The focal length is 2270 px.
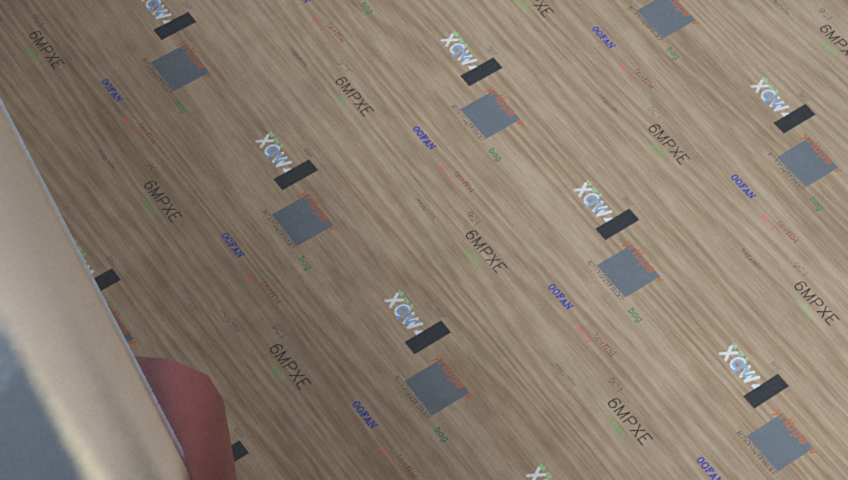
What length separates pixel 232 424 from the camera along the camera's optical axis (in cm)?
176.3

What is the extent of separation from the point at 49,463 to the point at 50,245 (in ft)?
0.313

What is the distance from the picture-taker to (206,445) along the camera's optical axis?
0.888 m

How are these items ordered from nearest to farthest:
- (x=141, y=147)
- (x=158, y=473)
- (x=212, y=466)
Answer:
(x=158, y=473)
(x=212, y=466)
(x=141, y=147)

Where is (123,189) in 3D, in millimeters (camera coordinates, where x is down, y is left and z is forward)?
(-42, 249, 1882)

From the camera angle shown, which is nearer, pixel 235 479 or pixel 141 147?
pixel 235 479

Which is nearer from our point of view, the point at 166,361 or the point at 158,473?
the point at 158,473

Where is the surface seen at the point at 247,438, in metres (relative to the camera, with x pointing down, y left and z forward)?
(0.154, 0.137, 1.756)

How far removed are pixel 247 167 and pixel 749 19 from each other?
464mm

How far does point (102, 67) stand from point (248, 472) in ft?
1.357

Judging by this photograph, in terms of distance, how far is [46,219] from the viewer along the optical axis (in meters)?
0.695

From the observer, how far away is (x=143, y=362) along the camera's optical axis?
89.0 centimetres

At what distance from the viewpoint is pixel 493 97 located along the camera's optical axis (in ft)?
6.368

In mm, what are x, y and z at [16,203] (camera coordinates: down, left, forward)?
(-11, 120, 669)

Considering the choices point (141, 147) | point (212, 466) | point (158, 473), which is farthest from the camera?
point (141, 147)

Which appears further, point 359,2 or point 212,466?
point 359,2

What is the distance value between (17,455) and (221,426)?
0.169 meters

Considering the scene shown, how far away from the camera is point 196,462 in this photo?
2.878 ft

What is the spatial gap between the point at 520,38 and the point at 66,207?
421 mm

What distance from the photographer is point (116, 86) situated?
1940 mm

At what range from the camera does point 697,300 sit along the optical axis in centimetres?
183.3

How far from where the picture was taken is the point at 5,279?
0.678m

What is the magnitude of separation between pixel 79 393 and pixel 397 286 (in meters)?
1.094
